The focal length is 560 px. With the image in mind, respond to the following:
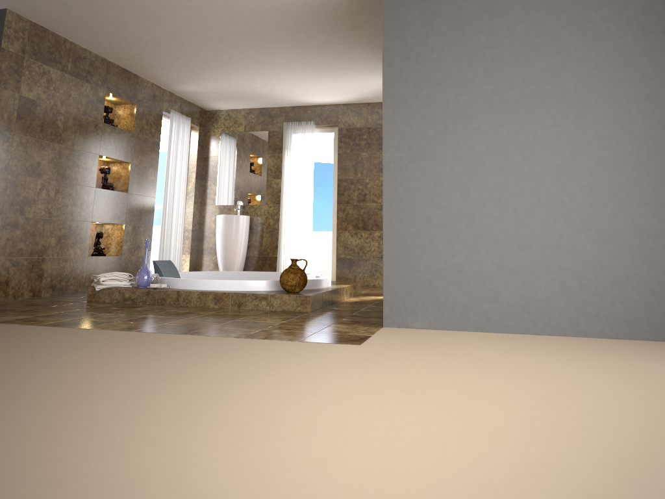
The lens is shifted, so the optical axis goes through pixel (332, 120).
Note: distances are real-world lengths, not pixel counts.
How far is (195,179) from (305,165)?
1625mm

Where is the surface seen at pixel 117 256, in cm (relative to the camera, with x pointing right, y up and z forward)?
(-242, -154, 632)

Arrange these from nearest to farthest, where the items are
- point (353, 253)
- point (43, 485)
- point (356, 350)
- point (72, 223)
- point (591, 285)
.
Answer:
1. point (43, 485)
2. point (356, 350)
3. point (591, 285)
4. point (72, 223)
5. point (353, 253)

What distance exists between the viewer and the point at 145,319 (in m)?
3.75

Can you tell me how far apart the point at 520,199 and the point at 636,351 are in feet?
3.37

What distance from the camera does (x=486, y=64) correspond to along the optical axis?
12.4 ft

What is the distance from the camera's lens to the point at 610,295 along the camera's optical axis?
3294 mm

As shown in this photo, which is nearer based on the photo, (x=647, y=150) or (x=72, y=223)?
(x=647, y=150)

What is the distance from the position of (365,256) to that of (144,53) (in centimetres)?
381

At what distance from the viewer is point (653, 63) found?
351 centimetres

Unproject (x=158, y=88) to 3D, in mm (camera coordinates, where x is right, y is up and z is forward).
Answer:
(-2256, 418, 7263)

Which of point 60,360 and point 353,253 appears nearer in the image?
point 60,360

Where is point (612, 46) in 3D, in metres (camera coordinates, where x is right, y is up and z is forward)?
(1.79, 0.47, 3.60)

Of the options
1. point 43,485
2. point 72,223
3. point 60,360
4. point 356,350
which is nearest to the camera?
point 43,485

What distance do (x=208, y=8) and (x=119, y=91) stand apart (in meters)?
2.19

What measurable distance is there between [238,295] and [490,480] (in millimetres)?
3506

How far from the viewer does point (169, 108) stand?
7507 millimetres

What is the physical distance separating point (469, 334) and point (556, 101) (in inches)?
61.1

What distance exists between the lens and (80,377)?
2.09 m

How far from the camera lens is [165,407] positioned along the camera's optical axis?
1.73m

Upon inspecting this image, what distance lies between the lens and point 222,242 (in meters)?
7.57

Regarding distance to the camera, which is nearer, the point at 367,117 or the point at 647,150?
the point at 647,150

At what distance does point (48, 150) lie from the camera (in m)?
5.36
